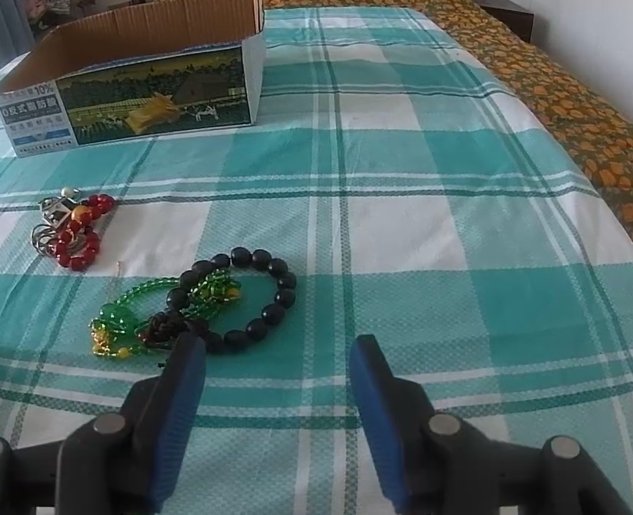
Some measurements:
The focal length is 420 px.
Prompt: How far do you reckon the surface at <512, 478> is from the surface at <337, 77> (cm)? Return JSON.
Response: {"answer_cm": 46.6}

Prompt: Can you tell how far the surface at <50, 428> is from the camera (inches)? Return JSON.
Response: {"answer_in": 7.0}

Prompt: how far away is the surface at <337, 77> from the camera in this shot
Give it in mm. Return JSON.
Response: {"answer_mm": 459}

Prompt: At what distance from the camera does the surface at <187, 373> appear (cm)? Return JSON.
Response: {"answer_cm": 9.7}

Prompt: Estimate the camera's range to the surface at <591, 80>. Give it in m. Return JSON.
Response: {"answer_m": 1.822}

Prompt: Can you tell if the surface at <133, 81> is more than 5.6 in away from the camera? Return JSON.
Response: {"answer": true}

